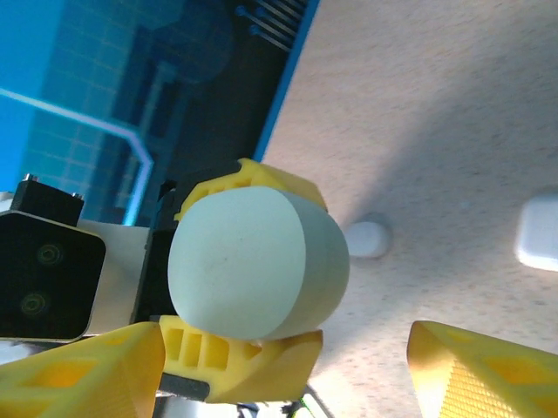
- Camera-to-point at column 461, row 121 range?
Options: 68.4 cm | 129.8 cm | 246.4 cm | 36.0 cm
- 36.0 cm
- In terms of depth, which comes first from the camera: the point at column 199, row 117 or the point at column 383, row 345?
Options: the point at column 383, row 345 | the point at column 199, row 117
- the point at column 383, row 345
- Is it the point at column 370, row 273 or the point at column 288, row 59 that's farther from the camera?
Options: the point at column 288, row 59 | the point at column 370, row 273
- the point at column 288, row 59
